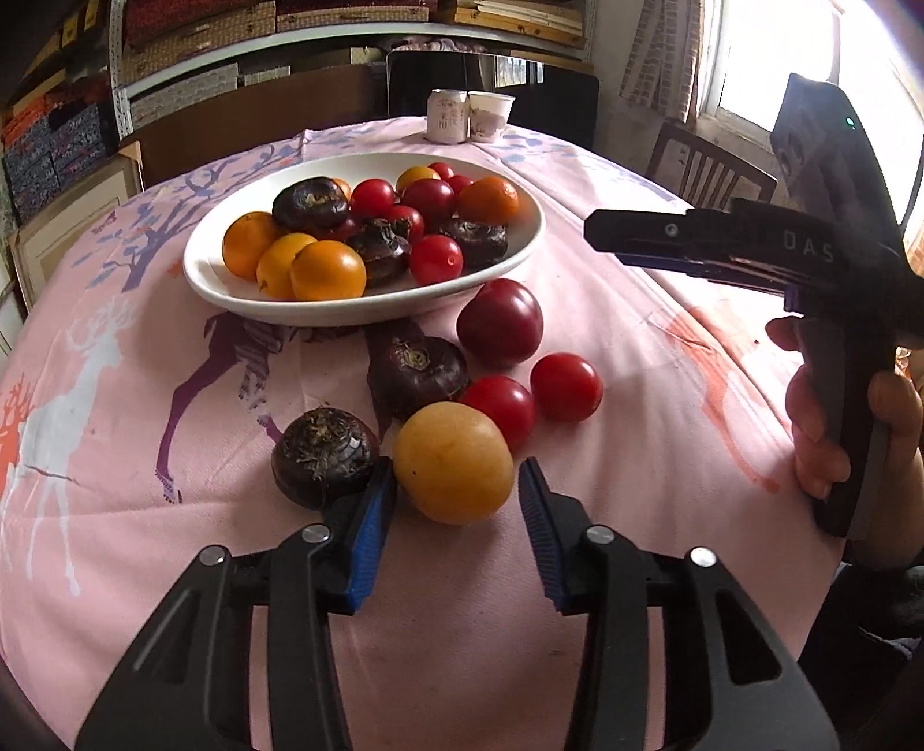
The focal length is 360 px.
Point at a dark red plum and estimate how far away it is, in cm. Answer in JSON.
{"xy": [500, 331], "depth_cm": 15.1}
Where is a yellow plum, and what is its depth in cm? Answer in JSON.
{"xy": [454, 463], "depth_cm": 10.0}
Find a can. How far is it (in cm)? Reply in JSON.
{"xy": [446, 116], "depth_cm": 42.5}
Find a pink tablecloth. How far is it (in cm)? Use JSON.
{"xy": [607, 301], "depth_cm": 21.5}
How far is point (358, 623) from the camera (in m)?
0.095
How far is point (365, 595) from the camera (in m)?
0.071
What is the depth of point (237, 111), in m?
0.721
